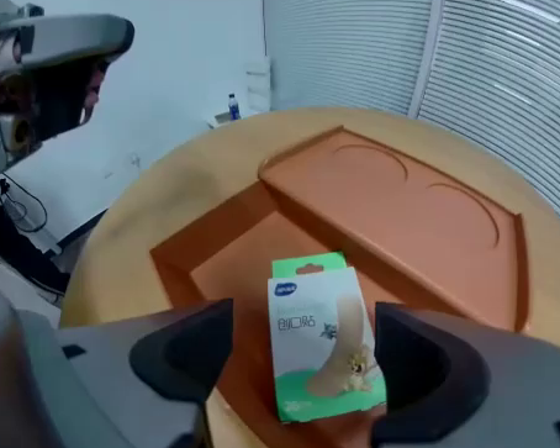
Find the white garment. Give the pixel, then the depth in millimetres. not in frame
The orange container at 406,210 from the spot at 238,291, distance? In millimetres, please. 163 mm
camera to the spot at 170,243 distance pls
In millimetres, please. 150 mm
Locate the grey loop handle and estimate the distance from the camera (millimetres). not found
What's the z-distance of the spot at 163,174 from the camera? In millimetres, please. 321 mm
